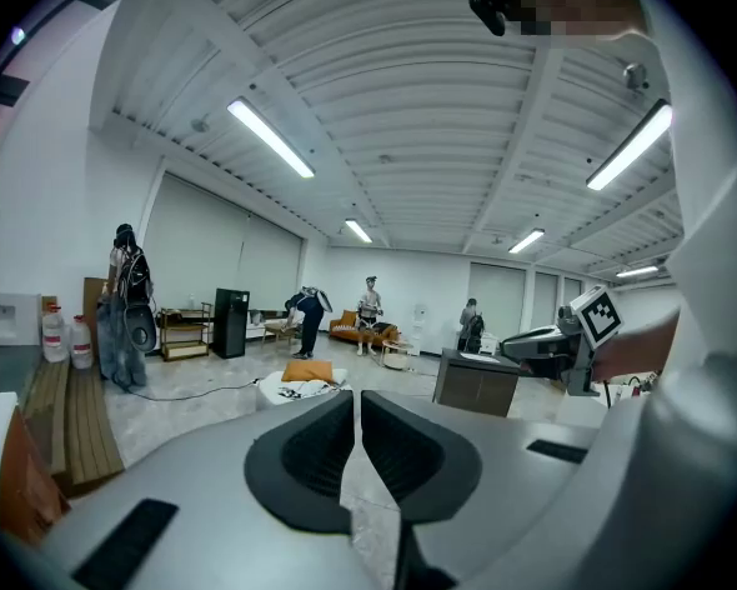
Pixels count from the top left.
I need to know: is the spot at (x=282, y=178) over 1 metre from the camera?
yes
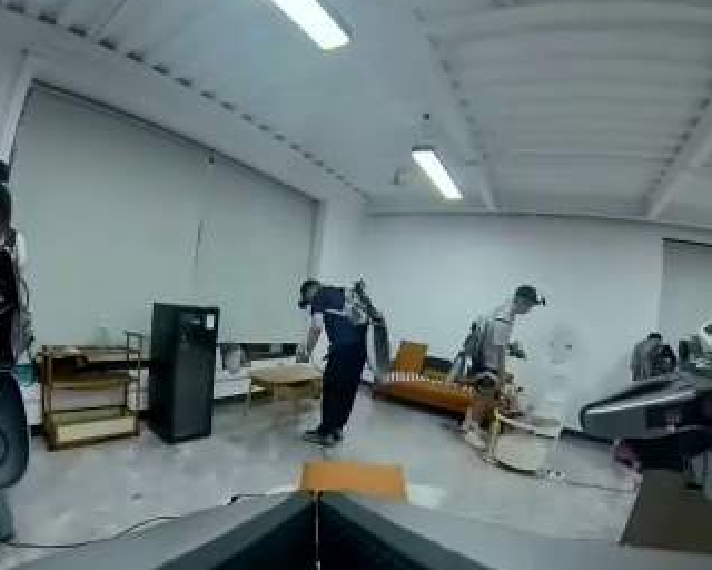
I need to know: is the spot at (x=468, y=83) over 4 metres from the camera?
no
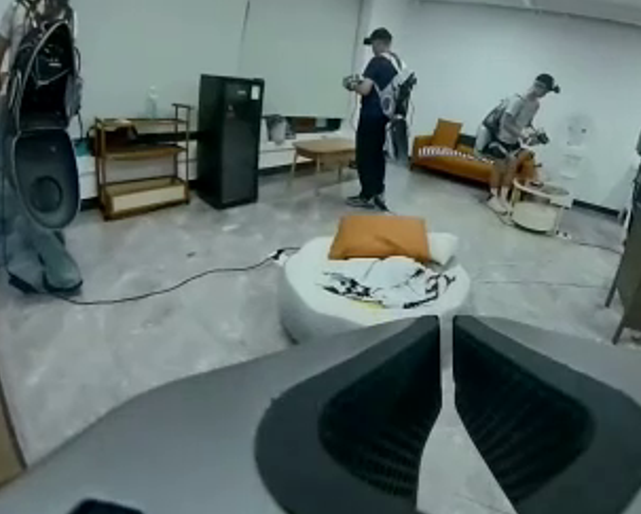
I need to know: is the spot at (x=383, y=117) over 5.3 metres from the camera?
no
